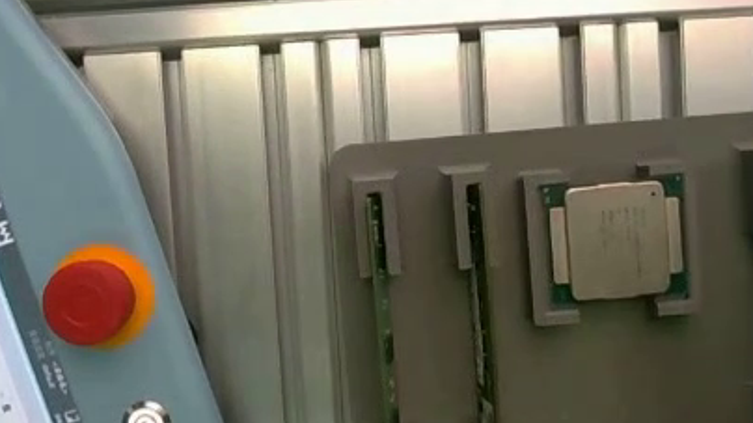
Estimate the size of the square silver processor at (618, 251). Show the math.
Real size ≈ 4.3 cm
Edges: (614, 183), (621, 296)
Size in the image = √((621 - 614)² + (296 - 183)²) = 113 px
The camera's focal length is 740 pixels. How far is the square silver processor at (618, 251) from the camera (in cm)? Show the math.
Distance = focal length · real size / size in the image = 740 · 4.3 / 113 = 28.2 cm
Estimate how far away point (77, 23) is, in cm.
29.2
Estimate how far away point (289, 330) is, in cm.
29.8
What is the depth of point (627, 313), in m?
0.29
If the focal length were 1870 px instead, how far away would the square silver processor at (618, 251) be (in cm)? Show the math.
Distance = focal length · real size / size in the image = 1870 · 4.3 / 113 = 71.2 cm
